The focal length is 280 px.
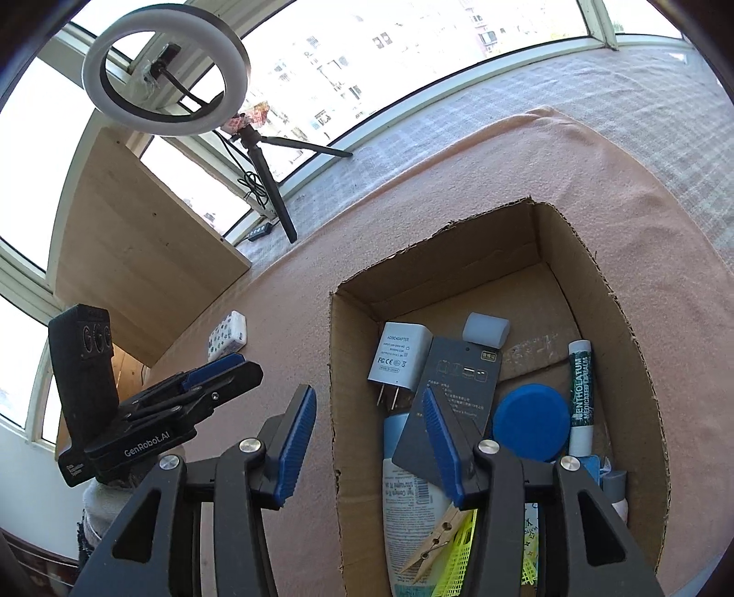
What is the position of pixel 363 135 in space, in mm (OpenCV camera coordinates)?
(-9, -335, 439)

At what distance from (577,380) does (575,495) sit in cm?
10.8

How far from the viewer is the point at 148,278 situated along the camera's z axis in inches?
17.86

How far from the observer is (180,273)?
0.46 meters

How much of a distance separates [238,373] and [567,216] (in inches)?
11.41

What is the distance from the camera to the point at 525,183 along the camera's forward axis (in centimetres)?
22.8

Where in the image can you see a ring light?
(165, 78)

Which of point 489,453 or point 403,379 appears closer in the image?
point 489,453

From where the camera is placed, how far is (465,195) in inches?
10.38

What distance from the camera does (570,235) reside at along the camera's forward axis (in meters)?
0.13

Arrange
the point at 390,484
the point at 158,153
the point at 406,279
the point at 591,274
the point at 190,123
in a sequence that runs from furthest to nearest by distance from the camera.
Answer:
the point at 158,153
the point at 190,123
the point at 406,279
the point at 390,484
the point at 591,274

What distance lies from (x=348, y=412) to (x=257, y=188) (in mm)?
436

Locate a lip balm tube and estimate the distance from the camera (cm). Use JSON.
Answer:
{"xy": [581, 391], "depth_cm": 12.8}

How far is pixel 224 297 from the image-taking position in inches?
19.51

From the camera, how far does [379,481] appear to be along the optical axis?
17.2cm

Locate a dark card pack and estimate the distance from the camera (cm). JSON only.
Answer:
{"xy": [459, 381], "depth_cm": 17.5}

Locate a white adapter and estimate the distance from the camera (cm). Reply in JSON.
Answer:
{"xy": [399, 354], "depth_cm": 19.7}

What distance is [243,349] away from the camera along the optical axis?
1.240ft

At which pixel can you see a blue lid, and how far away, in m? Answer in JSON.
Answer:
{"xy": [530, 420], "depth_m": 0.138}

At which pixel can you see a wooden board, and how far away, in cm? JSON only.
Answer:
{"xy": [138, 239], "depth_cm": 38.9}

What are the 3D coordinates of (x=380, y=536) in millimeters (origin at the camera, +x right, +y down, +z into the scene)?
(8, 144, 149)

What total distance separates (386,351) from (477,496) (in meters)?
0.14

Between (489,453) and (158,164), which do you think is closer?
(489,453)
